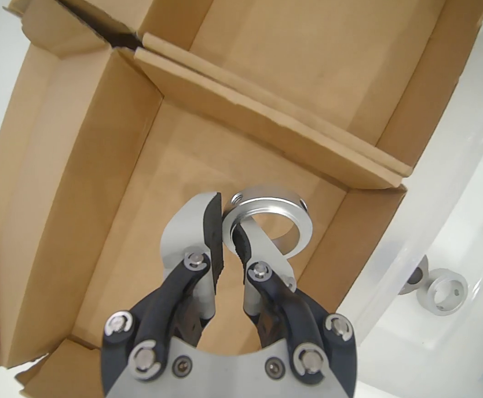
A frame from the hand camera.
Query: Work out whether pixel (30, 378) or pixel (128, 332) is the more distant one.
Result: pixel (30, 378)
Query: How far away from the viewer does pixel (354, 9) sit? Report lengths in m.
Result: 0.212
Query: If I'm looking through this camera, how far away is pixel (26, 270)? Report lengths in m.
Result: 0.165
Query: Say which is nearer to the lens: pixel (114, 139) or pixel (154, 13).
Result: pixel (154, 13)
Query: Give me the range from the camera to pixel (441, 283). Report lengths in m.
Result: 0.221
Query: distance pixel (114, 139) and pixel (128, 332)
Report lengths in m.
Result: 0.169
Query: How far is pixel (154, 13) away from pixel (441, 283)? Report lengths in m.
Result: 0.357
